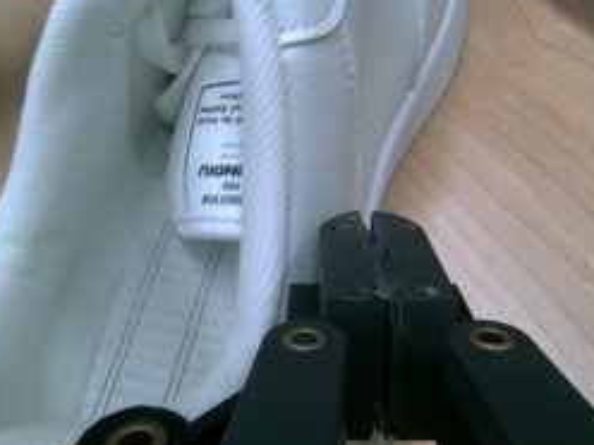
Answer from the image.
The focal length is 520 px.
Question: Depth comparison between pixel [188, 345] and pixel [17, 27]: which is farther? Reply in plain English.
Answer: Farther: pixel [17, 27]

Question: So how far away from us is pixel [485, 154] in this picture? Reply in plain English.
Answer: The depth is 18.2 cm.

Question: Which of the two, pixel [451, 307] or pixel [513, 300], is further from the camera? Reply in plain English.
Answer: Pixel [513, 300] lies farther out.

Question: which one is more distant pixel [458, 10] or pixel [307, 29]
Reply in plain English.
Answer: That would be pixel [458, 10].

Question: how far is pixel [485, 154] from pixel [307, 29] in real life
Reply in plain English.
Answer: They're about 9.8 cm apart.

